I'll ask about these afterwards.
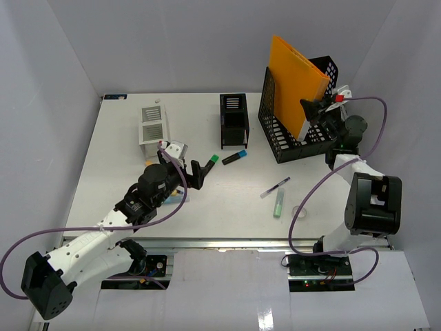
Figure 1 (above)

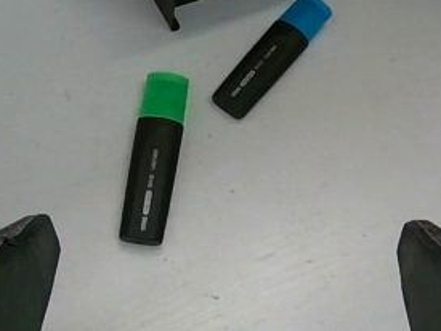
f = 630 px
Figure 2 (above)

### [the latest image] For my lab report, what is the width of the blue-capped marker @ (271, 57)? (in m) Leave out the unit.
0.027

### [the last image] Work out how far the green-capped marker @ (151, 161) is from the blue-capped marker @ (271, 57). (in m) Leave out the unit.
0.107

